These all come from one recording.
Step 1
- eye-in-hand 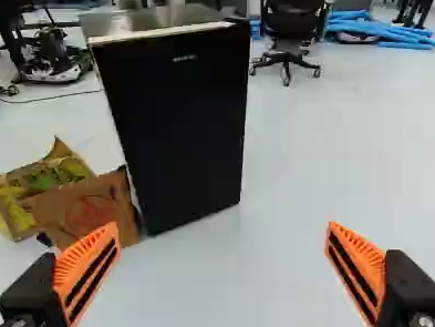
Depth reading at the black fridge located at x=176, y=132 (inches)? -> 34.4 inches
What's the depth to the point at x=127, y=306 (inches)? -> 35.8 inches
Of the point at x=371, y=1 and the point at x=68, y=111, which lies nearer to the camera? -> the point at x=68, y=111
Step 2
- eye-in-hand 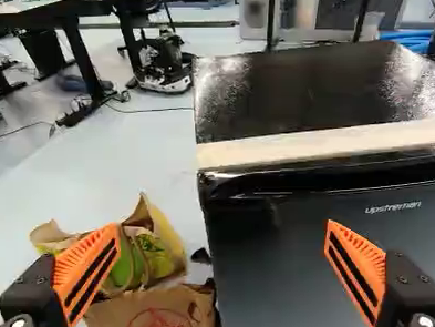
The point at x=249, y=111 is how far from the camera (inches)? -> 15.1 inches
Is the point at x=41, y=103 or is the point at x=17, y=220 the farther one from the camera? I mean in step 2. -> the point at x=41, y=103
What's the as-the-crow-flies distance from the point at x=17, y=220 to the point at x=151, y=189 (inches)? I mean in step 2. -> 26.5 inches
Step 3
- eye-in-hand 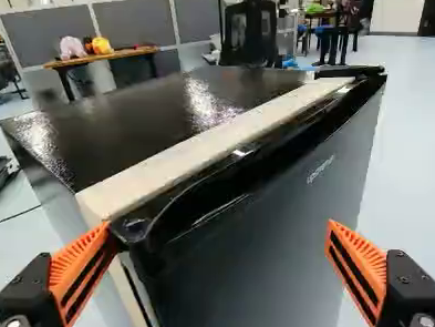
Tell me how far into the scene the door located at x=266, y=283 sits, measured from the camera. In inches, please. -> 10.9 inches
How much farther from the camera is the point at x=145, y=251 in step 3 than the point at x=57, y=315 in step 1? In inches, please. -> 1.4 inches
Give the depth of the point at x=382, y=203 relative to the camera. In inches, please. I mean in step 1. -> 49.9 inches
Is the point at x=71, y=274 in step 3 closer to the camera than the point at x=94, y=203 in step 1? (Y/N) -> Y
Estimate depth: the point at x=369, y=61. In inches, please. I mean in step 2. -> 19.4 inches
